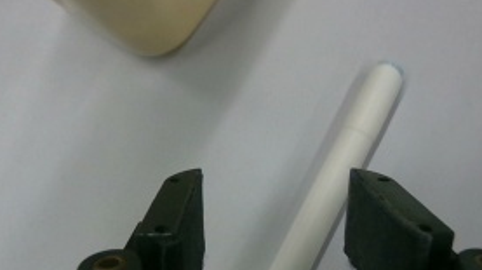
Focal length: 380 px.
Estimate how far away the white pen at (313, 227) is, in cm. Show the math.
Actual span ≈ 1.3 cm
Endpoints: (295, 218), (326, 234)
Span in pixels = √((326 - 295)² + (234 - 218)²) = 35 px
Distance = focal length × actual span / span in pixels = 380 × 1.3 / 35 = 14.1 cm
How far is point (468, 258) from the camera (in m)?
0.069
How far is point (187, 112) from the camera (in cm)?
16.7
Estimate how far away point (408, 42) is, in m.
0.149
